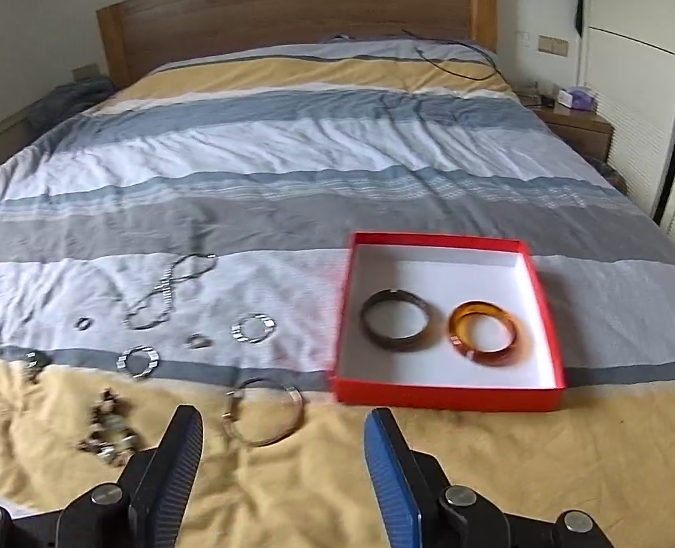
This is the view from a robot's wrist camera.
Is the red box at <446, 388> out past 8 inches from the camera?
yep
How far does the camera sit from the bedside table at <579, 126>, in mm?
approximately 1485 millimetres
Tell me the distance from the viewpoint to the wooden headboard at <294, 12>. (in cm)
approximately 156.3 centimetres
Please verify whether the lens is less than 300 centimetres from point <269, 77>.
yep
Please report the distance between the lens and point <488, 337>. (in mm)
approximately 399 millimetres
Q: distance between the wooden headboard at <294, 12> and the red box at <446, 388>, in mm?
approximately 1785 millimetres
